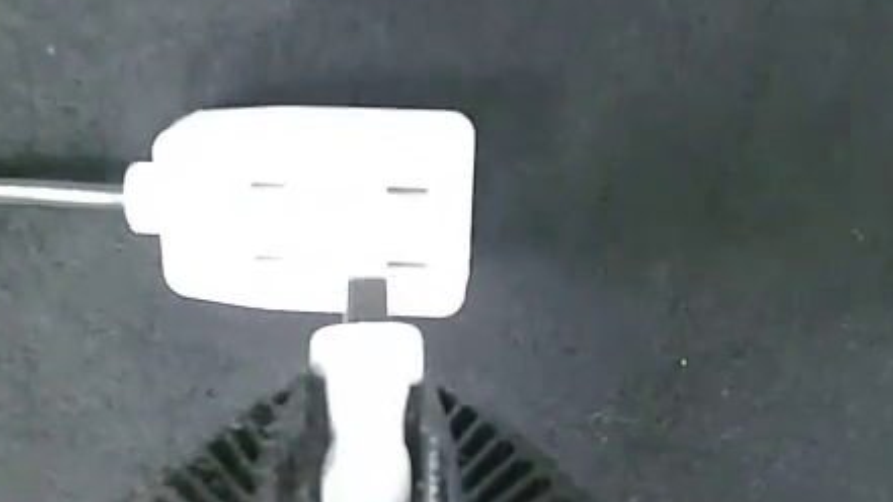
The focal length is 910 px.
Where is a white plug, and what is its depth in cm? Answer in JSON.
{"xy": [371, 454], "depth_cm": 12.3}
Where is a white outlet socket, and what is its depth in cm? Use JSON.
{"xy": [312, 203], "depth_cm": 14.5}
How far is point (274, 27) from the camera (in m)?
0.145
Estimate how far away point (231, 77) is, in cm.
14.9
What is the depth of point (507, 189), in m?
0.155
